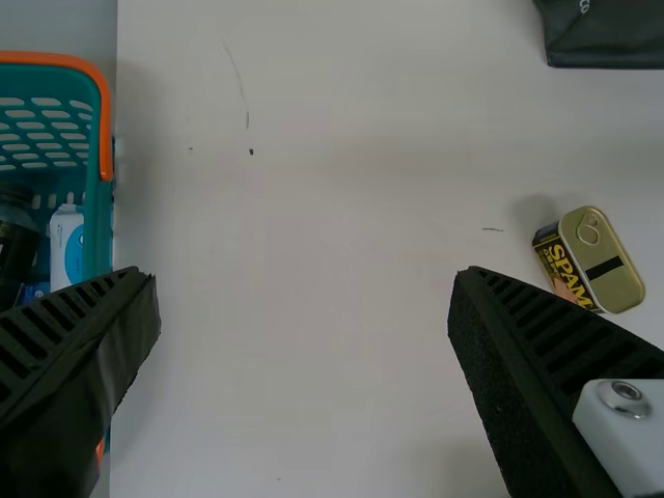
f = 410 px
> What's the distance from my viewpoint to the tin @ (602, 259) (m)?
About 0.368 m
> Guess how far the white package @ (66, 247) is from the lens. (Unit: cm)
About 44.0 cm
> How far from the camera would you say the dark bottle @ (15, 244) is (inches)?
About 16.9 in
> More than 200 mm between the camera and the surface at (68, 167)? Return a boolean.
True
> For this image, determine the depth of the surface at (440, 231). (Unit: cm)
About 41.0 cm
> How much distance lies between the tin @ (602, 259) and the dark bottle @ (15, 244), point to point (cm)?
About 59.2 cm
